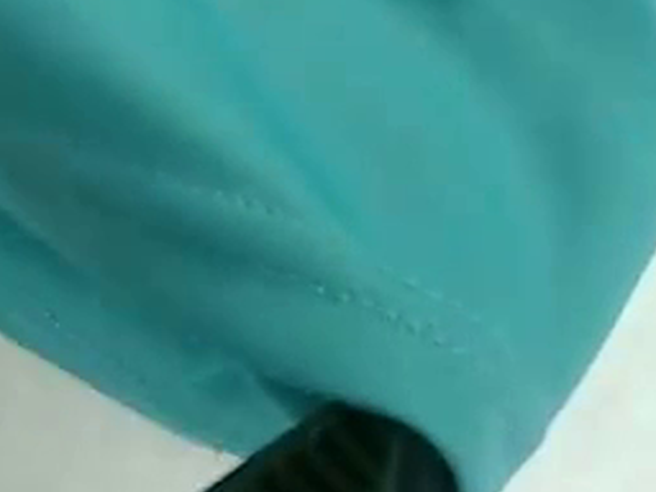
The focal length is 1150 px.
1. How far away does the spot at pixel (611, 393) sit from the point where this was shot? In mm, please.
211 millimetres
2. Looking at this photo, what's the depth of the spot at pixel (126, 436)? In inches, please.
8.7 inches
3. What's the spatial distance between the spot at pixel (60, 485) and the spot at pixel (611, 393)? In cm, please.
10.2 centimetres
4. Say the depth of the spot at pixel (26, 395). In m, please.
0.222 metres
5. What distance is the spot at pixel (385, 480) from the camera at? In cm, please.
11.2 centimetres
